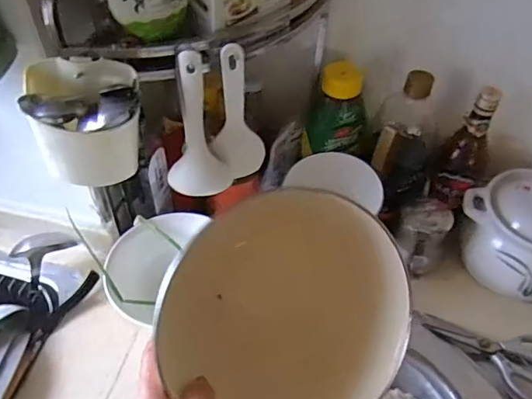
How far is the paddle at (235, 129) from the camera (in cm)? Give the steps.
Edge pixels: (222, 48), (250, 176)
True size ≈ 14.5 cm
Apparent size = √((250 − 222)² + (176 − 48)²) = 131 px
Focal length ≈ 490 px
Depth = focal length × true size / apparent size = 490 × 14.5 / 131 = 54.2 cm
